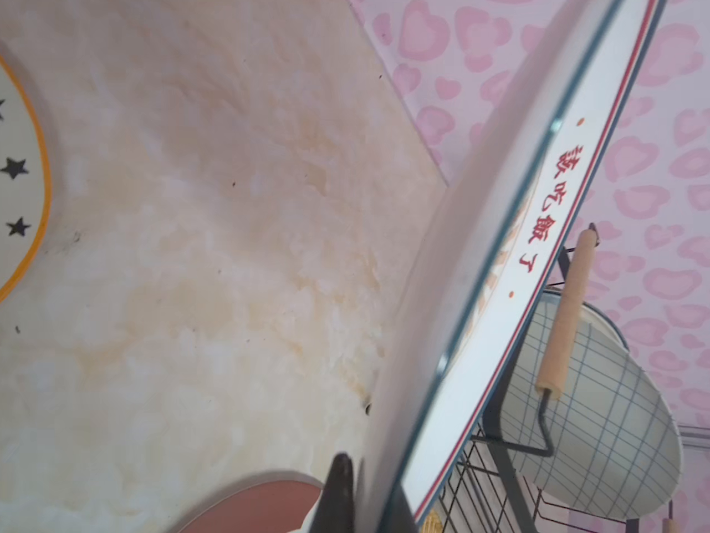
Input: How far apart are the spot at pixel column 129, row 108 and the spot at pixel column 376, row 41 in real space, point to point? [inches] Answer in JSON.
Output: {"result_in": 14.9}
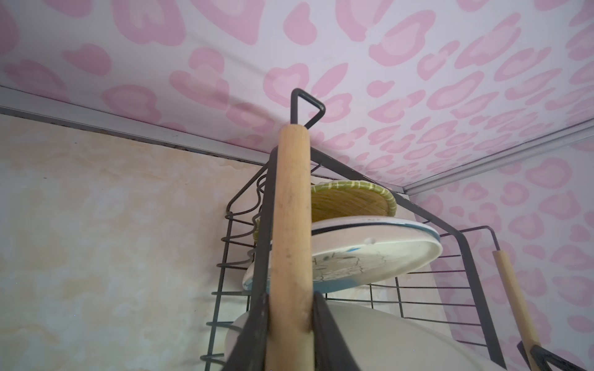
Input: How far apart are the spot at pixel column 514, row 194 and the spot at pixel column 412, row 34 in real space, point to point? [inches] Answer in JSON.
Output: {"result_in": 23.5}
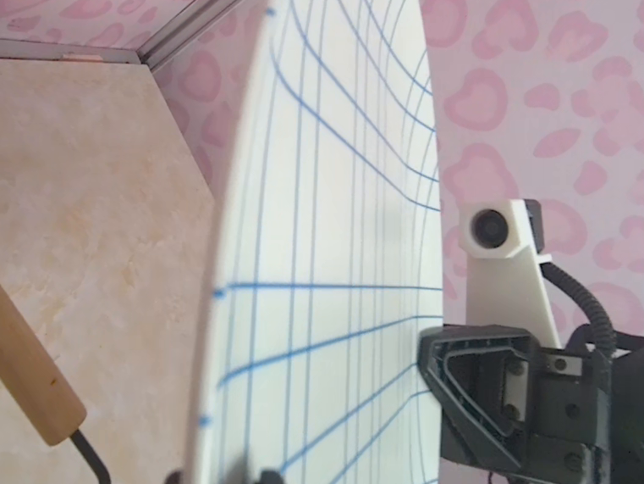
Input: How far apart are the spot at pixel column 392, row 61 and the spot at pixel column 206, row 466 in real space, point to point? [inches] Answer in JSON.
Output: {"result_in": 5.8}
